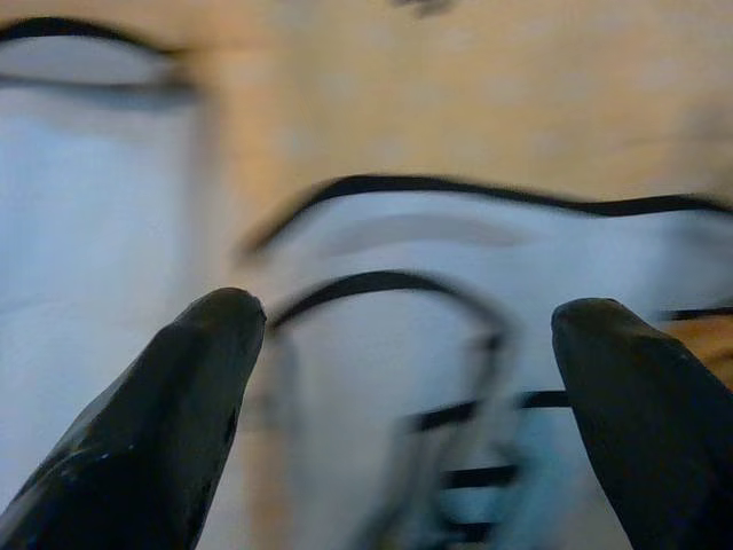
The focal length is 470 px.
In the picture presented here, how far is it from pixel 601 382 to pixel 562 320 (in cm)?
1.8

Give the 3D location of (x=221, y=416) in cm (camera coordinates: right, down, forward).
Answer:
(-2.6, 2.4, 8.2)

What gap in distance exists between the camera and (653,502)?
6.9 centimetres

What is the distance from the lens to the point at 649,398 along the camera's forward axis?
69mm

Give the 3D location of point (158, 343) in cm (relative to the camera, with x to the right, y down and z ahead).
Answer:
(-3.4, 1.0, 7.4)

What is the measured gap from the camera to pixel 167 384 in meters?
0.064

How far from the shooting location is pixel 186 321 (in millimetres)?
85

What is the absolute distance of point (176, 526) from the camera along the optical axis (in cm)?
6.6

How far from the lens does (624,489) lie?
77 mm

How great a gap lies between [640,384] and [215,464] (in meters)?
0.071

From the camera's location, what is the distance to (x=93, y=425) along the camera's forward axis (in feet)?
0.198

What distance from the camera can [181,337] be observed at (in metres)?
0.075

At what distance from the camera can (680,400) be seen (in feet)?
0.213

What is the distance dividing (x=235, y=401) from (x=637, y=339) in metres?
0.074

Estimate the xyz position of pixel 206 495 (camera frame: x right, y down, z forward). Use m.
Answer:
(-0.027, 0.036, 0.078)

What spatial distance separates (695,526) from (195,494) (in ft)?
0.232

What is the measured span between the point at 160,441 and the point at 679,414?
0.070 m
